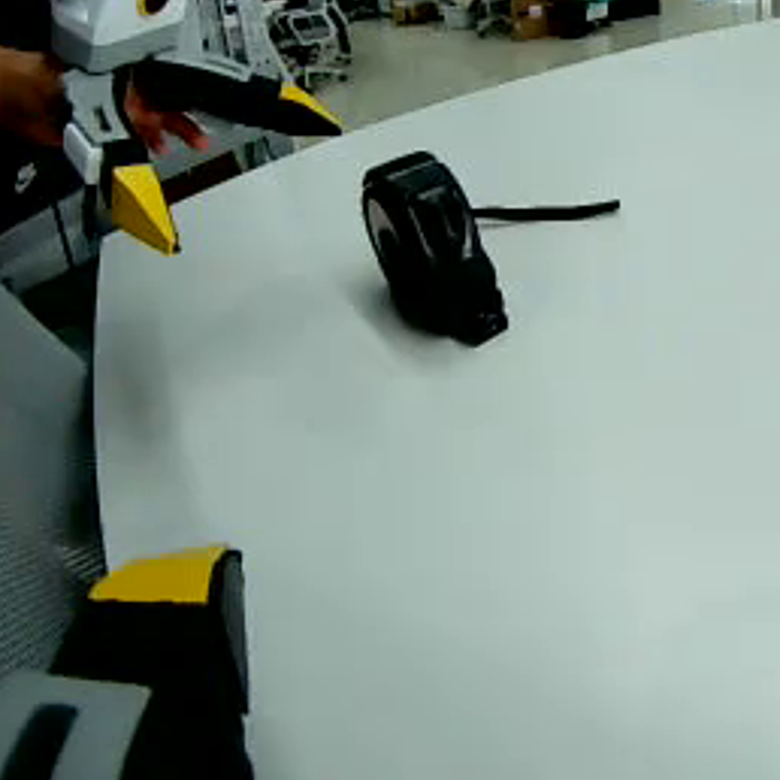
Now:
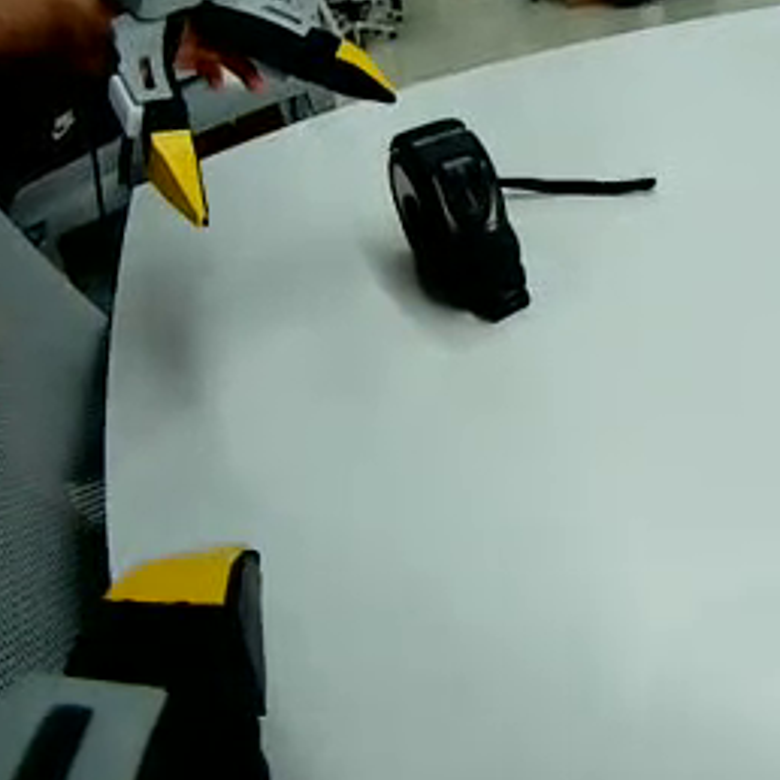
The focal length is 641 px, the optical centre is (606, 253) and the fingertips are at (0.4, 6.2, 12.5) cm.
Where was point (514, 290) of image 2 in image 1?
[493, 313]
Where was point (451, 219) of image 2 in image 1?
[429, 248]
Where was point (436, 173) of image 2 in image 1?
[412, 204]
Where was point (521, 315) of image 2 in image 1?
[500, 339]
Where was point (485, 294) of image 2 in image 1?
[465, 319]
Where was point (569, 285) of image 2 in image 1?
[544, 308]
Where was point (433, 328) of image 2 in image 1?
[413, 355]
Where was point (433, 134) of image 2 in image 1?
[406, 167]
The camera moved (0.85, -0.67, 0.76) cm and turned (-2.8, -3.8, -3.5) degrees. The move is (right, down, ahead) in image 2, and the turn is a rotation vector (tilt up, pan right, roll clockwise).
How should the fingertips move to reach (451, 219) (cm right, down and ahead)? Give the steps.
Match in image 1: (429, 248)
Lens distortion: too large to triangulate
Depth ~ 31.3 cm
Right of the camera = (x - centre x) * depth / focal length = (451 - 606) * 31.3 / 641 = -7.6 cm
Down from the camera = (y - centre y) * depth / focal length = (219 - 253) * 31.3 / 641 = -1.7 cm
From the fingertips = (right, down, depth) - fingertips = (-7.6, -1.7, 31.3) - (0.4, 6.2, 12.5) = (-8.0, -7.9, 18.8) cm
Between the fingers? no
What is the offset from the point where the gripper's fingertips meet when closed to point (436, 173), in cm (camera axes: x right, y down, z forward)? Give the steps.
Match in image 1: (412, 204)
Lens distortion: too large to triangulate
Depth ~ 30.9 cm
Right of the camera ~ -8.4 cm
Down from the camera ~ -4.0 cm
From the fingertips = (right, down, depth) - fingertips = (-8.4, -4.0, 30.9) - (0.4, 6.2, 12.5) = (-8.8, -10.2, 18.4) cm
Between the fingers? no
